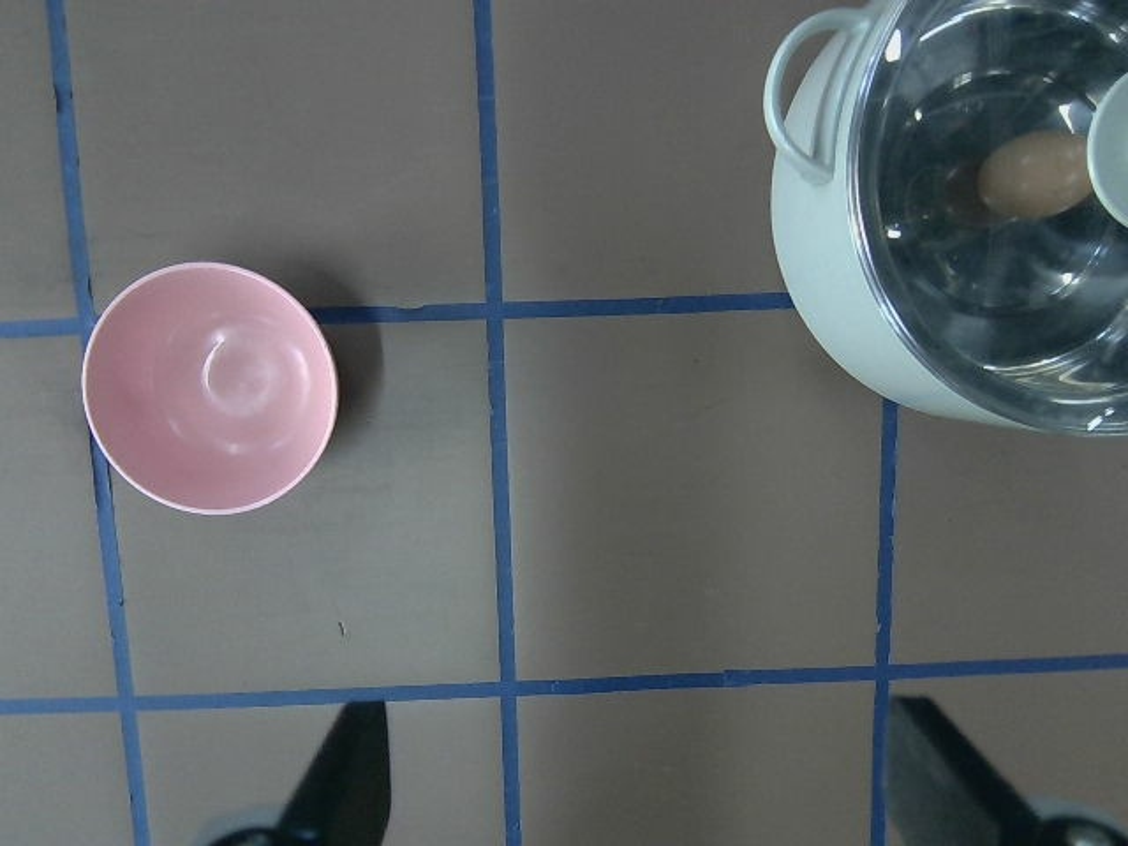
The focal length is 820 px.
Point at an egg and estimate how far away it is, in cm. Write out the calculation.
Location: (1035, 177)
Edges: (1028, 134), (1038, 218)
Span in pixels = sqrt((1038 - 1028)^2 + (218 - 134)^2) = 85 px
True span ≈ 4.3 cm
Depth = focal length * true span / span in pixels = 820 * 4.3 / 85 = 41.5 cm
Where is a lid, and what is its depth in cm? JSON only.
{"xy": [1009, 304], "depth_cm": 45.0}
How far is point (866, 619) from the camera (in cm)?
51.4
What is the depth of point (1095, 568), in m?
0.513
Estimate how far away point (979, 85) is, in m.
0.429
